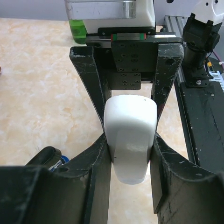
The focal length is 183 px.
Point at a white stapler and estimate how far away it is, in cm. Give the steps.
Position in the image: (129, 140)
Opposite edges: (107, 139), (153, 139)
Apparent size = 153 − 107 = 46 px
Actual size ≈ 2.8 cm
Depth = focal length × actual size / apparent size = 183 × 2.8 / 46 = 11.1 cm
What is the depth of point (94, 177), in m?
0.08
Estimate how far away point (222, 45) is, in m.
0.64
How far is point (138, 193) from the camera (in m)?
0.34
